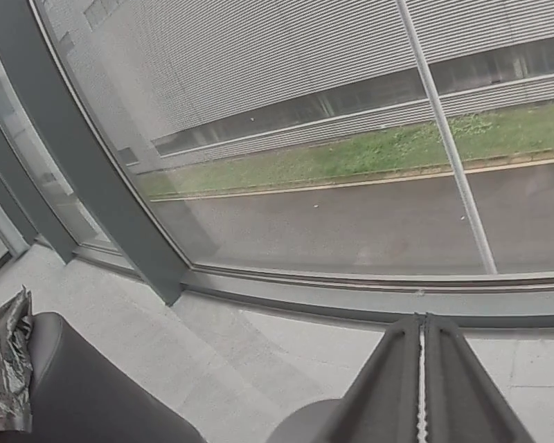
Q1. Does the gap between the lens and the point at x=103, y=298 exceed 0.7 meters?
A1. Yes

